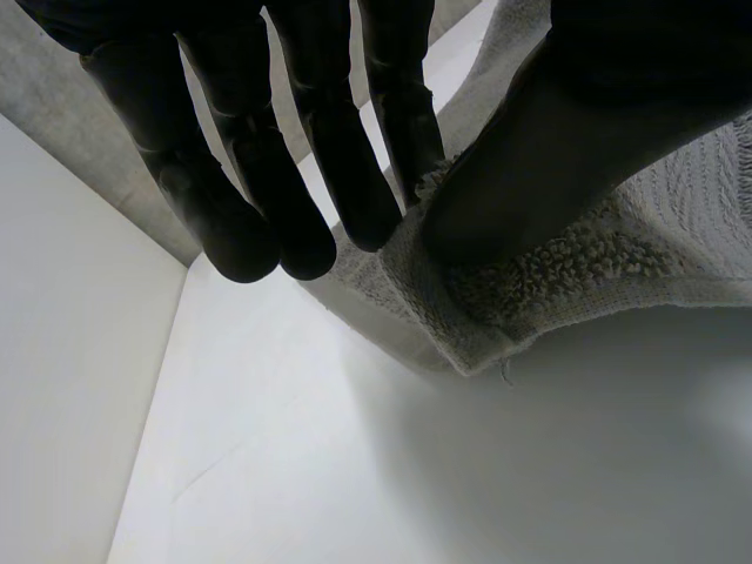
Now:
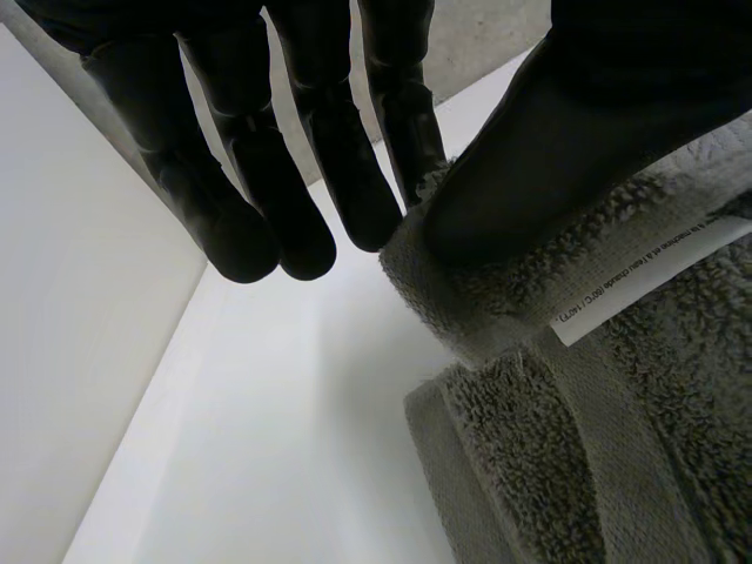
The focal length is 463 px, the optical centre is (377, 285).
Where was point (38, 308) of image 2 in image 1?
[93, 299]
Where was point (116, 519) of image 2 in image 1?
[172, 392]
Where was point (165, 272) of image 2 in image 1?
[159, 279]
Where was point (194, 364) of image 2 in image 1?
[196, 320]
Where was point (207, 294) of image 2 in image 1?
[193, 287]
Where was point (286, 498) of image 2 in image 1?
[260, 332]
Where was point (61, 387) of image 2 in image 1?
[118, 341]
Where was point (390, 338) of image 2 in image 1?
hidden
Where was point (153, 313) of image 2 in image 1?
[158, 304]
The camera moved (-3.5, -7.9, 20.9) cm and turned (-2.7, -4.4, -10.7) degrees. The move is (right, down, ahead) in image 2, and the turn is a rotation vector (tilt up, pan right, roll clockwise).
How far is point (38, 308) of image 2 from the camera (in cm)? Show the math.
In image 1: (93, 299)
Lens distortion: small
Corrected for the turn = (93, 299) rotated by (2.7, 4.4, 10.7) degrees = (143, 230)
Shift in x = 143 - 38 = 105 px
Pixels from centre = 143 - 377 = -234 px
Depth = (focal length * move right - pixels from centre * move ahead) / shift = (463 * (-3.5) - (-234) * 20.9) / 105 = (-1620.5 - (-4890.6)) / 105 = 3270.1 / 105 = 31.1 cm
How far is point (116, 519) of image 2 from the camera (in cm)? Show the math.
In image 1: (172, 392)
Lens distortion: small
Corrected for the turn = (172, 392) rotated by (2.7, 4.4, 10.7) degrees = (201, 331)
Shift in y = 331 - 519 = -188 px
Pixels from centre = 331 - 285 = 46 px
Depth = (focal length * move down - pixels from centre * move ahead) / shift = (463 * (-7.9) - 46 * 20.9) / (-188) = (-3657.7 - 961.4) / (-188) = -4619.1 / (-188) = 24.6 cm
